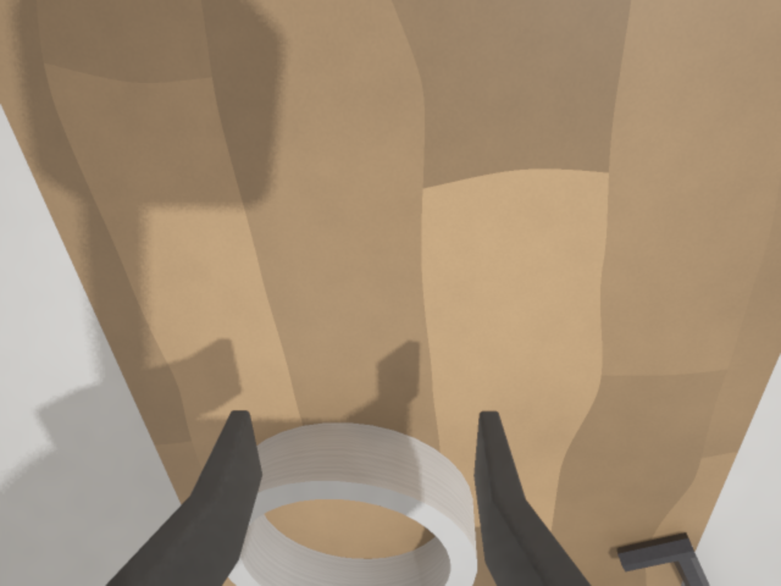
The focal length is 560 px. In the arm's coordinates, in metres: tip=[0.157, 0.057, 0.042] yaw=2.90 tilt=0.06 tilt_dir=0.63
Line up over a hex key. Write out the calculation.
Hex key: pixel (663, 554)
Going straight down, the gripper lands at: (380, 324)
Gap right in the picture ≈ 0.105 m
Gap up in the picture ≈ -0.104 m
Picture right, in the arm's axes = (cos(yaw), sin(yaw)) = (cos(2.90), sin(2.90)) = (-0.971, 0.239)
Picture up, in the arm's axes = (-sin(yaw), cos(yaw)) = (-0.239, -0.971)
Move = gap right × picture right + gap up × picture up = 0.105 × (-0.971, 0.239) + (-0.104) × (-0.239, -0.971) = (-0.077, 0.126) m
Goal = tip + move = (0.157, 0.057) + (-0.077, 0.126) = (0.080, 0.183) m
Distance to move = √((-0.077)² + 0.126²) = 0.148 m
Lined up before moving (within 0.02 m)? 0.148 ≥ 0.02, so no
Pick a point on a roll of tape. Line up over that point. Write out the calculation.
Roll of tape: pixel (366, 477)
Going straight down, the gripper lands at: (380, 324)
Gap right in the picture ≈ -0.005 m
Gap up in the picture ≈ -0.044 m
Picture right, in the arm's axes = (cos(yaw), sin(yaw)) = (cos(2.90), sin(2.90)) = (-0.971, 0.239)
Picture up, in the arm's axes = (-sin(yaw), cos(yaw)) = (-0.239, -0.971)
Move = gap right × picture right + gap up × picture up = -0.005 × (-0.971, 0.239) + (-0.044) × (-0.239, -0.971) = (0.015, 0.042) m
Goal = tip + move = (0.157, 0.057) + (0.015, 0.042) = (0.172, 0.099) m
Distance to move = √(0.015² + 0.042²) = 0.045 m
Lined up before moving (within 0.02 m)? 0.045 ≥ 0.02, so no
